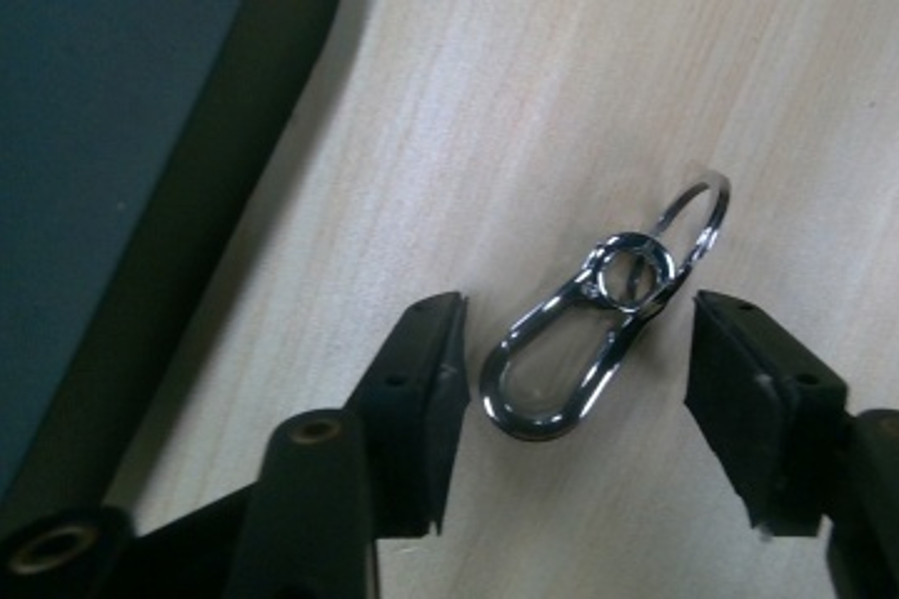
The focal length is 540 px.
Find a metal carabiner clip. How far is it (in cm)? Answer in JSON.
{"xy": [588, 293], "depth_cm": 11.2}
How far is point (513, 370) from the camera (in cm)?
11.4
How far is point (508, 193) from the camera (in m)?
0.113
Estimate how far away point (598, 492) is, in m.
0.116
